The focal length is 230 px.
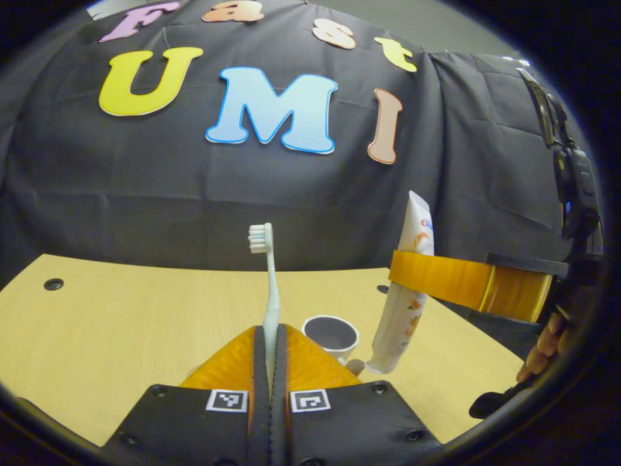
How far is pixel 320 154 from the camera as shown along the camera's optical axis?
0.701 m

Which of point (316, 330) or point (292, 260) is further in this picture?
point (292, 260)

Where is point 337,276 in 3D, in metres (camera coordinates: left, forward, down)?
(-0.091, 0.730, 0.162)

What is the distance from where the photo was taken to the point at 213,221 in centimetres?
63.9

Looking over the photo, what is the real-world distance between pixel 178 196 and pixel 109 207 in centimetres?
24.4

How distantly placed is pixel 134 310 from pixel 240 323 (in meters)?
0.219

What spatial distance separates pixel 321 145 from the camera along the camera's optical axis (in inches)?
27.21

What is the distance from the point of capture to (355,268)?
35.55 inches

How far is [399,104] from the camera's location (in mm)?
745

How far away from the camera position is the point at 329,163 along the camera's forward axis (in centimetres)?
71.9

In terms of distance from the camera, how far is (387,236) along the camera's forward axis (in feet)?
3.002

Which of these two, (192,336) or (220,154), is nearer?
(192,336)

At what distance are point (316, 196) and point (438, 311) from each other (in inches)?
23.16

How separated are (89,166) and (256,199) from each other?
0.578 meters

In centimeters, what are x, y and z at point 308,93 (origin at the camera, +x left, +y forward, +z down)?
(-1.7, 61.8, -52.4)

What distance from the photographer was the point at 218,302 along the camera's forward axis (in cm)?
44.1

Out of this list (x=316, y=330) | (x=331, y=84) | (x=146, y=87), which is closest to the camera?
(x=316, y=330)

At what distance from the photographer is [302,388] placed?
0.071 metres

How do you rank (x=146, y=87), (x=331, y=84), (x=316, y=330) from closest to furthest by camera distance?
(x=316, y=330), (x=146, y=87), (x=331, y=84)

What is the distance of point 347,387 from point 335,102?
0.833m

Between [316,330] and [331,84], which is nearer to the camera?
[316,330]

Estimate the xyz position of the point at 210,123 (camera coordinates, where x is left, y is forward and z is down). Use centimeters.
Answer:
(28.0, 54.6, -37.6)

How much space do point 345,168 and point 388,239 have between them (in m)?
0.389
